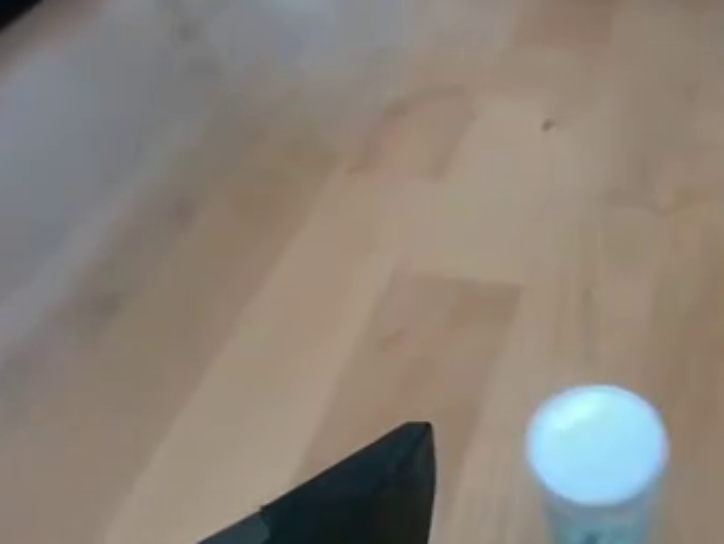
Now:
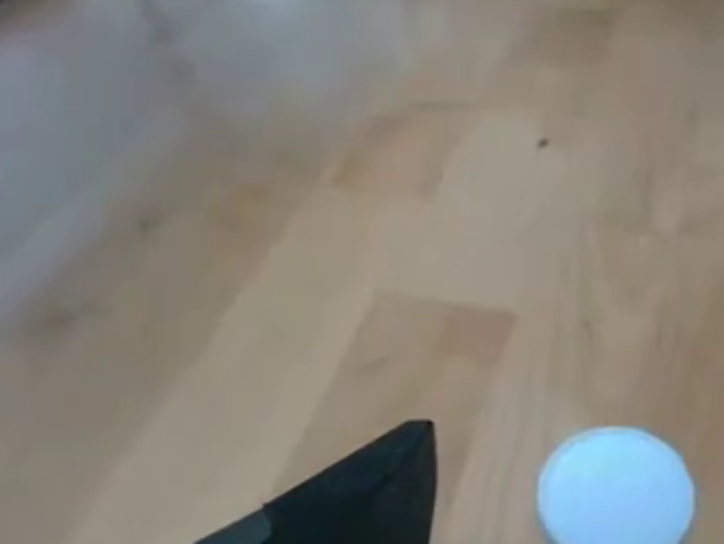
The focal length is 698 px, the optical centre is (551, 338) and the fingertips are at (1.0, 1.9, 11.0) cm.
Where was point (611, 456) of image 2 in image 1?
[591, 408]
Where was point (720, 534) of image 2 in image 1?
[709, 485]
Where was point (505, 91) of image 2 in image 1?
[512, 74]
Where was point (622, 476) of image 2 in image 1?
[600, 425]
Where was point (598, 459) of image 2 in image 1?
[579, 410]
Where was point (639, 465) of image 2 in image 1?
[615, 416]
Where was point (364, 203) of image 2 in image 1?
[379, 186]
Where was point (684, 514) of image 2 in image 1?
[654, 458]
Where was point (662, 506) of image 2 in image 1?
[636, 450]
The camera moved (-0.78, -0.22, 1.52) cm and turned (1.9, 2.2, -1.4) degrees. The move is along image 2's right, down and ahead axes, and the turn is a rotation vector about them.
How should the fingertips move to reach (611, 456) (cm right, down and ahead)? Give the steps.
Same point in image 1: (591, 408)
Lens distortion: small
With the camera's turn undone = (591, 408) rotated by (-1.9, -2.2, 1.4) degrees = (562, 432)
Parallax in x = 562 - 611 = -49 px
Pixels from centre = 562 - 551 = 11 px
Depth = (focal length * move right - pixels from centre * move ahead) / parallax = (698 * (-0.78) - 11 * 1.52) / (-49) = (-544.44 - 16.72) / (-49) = -561.16 / (-49) = 11.5 cm
Right of the camera = (x - centre x) * depth / focal length = (611 - 551) * 11.5 / 698 = 1.0 cm
Down from the camera = (y - centre y) * depth / focal length = (456 - 338) * 11.5 / 698 = 1.9 cm
From the fingertips = (right, down, depth) - fingertips = (1.0, 1.9, 11.5) - (1.0, 1.9, 11.0) = (0.0, 0.0, 0.5) cm
Would the fingertips close on that exact spot? yes
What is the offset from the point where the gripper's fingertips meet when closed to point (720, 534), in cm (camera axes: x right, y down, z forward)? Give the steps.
Same point in image 1: (709, 485)
Lens distortion: small
With the camera's turn undone = (709, 485) rotated by (-1.9, -2.2, 1.4) degrees = (678, 512)
Parallax in x = 678 - 720 = -42 px
Pixels from centre = 678 - 551 = 127 px
Depth = (focal length * move right - pixels from centre * move ahead) / parallax = (698 * (-0.78) - 127 * 1.52) / (-42) = (-544.44 - 193.04) / (-42) = -737.48 / (-42) = 17.6 cm
Right of the camera = (x - centre x) * depth / focal length = (720 - 551) * 17.6 / 698 = 4.3 cm
Down from the camera = (y - centre y) * depth / focal length = (534 - 338) * 17.6 / 698 = 4.9 cm
From the fingertips = (right, down, depth) - fingertips = (4.3, 4.9, 17.6) - (1.0, 1.9, 11.0) = (3.3, 3.0, 6.6) cm
Would the fingertips close on that exact spot? no
